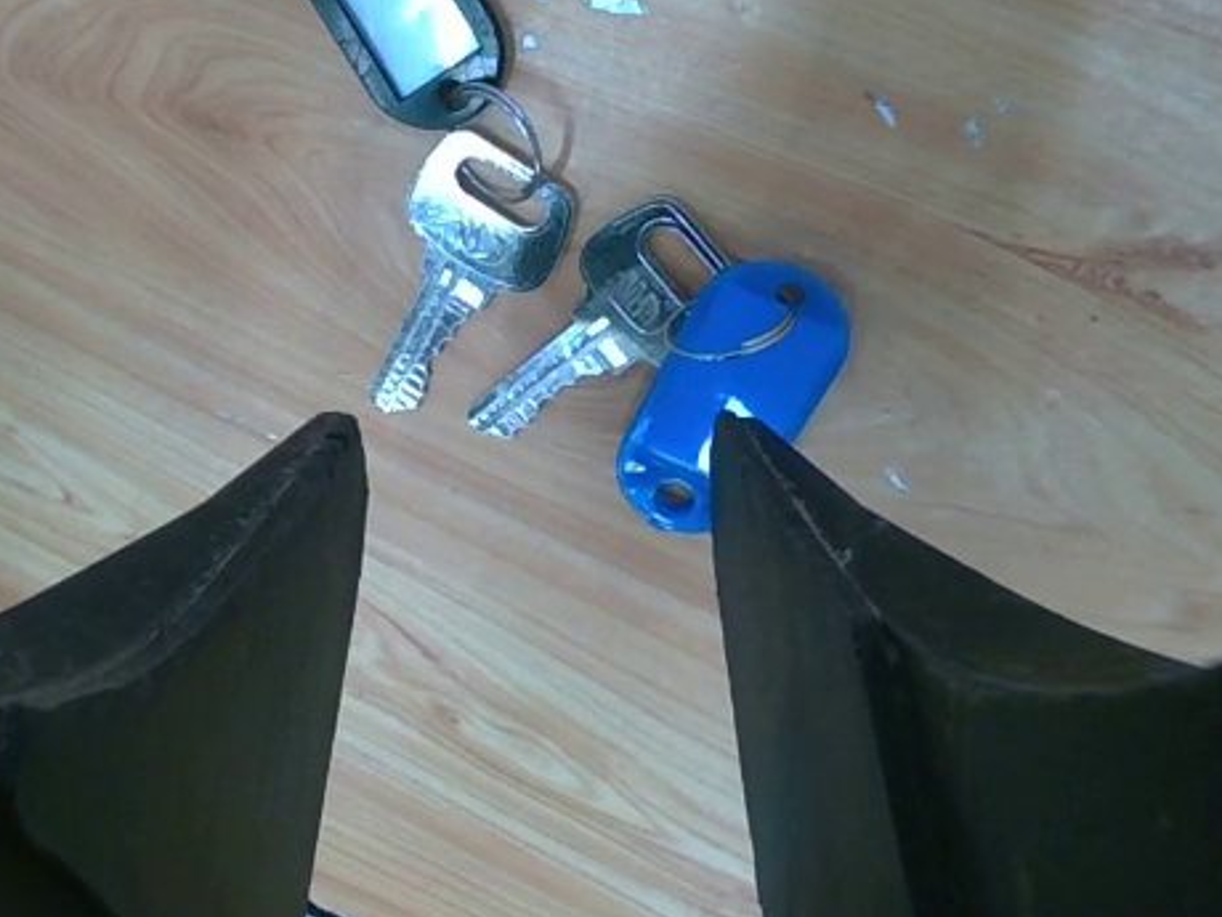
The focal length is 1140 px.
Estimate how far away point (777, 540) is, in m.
0.101
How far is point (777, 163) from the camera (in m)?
0.153
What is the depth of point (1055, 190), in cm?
14.2
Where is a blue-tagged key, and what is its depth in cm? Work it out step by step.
Pixel: (758, 360)
Opposite edges: (665, 365), (799, 432)
Size in pixels = sqrt((799 - 665)^2 + (432 - 365)^2) = 150 px
Physical size ≈ 2.1 cm
Distance from the camera = focal length * physical size / size in pixels = 1140 * 2.1 / 150 = 16.0 cm
